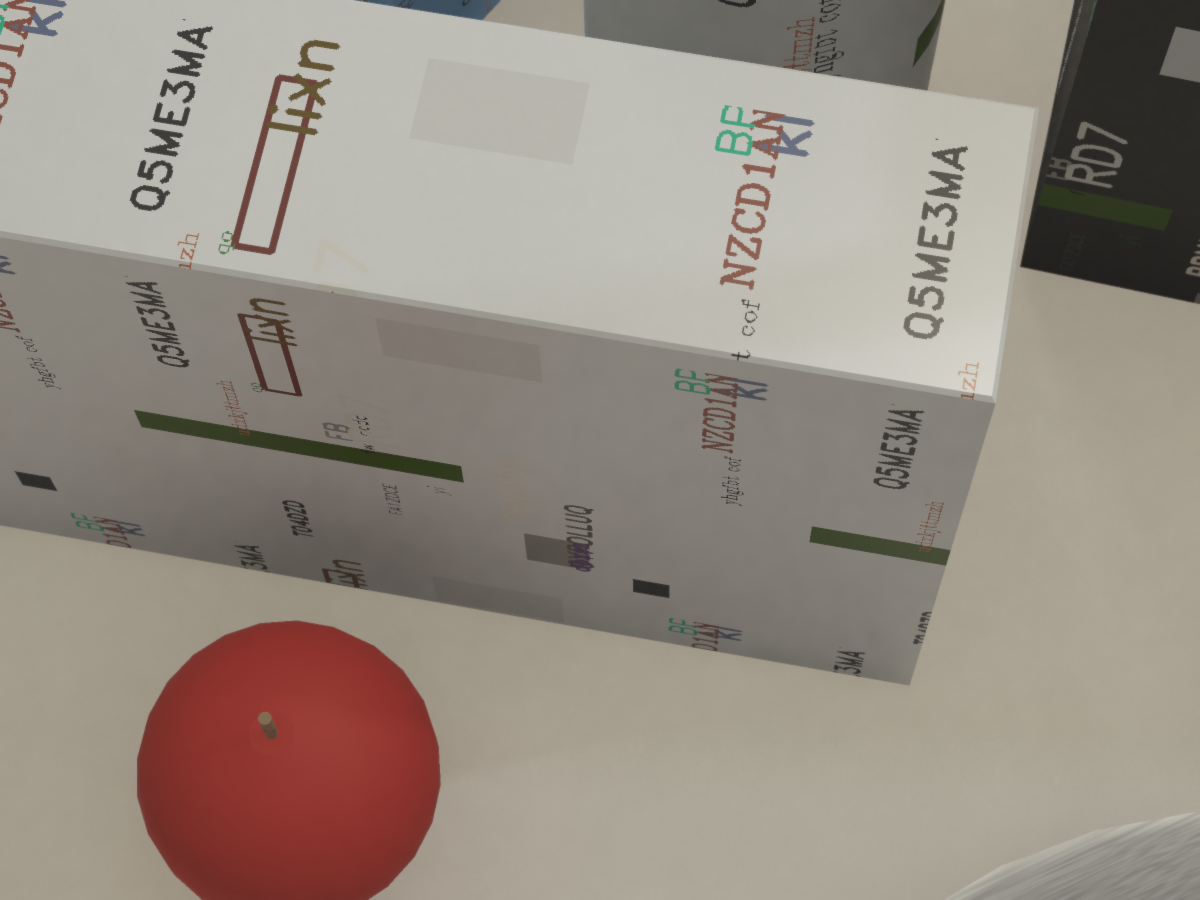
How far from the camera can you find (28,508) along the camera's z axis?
1.902ft

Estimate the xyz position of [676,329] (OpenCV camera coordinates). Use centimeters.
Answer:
(1.2, -1.9, 44.0)

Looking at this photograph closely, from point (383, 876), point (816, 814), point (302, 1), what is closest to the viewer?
point (302, 1)

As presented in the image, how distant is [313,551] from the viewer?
22.44 inches

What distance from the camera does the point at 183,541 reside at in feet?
1.904

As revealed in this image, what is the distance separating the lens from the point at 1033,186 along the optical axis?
62.2cm

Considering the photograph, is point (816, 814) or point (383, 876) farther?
point (816, 814)

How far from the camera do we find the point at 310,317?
455 mm

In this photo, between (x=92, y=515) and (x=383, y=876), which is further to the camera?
(x=92, y=515)

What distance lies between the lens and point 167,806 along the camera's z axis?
0.524 metres

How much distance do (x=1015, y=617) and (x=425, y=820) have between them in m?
0.137

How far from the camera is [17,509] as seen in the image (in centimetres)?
58.2

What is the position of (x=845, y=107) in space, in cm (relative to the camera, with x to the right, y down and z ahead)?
(4.1, -5.7, 45.5)

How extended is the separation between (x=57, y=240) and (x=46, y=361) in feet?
0.178

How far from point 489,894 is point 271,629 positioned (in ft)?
0.246

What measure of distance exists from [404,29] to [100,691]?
0.611 feet

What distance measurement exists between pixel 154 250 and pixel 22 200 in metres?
0.024

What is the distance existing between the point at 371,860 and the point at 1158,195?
0.699 ft

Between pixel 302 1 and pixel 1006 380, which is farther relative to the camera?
pixel 1006 380

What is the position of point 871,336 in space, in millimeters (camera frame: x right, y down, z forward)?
(44, -18, 439)

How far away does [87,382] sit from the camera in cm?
50.3

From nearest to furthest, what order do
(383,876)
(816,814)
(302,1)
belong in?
(302,1), (383,876), (816,814)

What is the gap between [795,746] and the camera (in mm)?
574
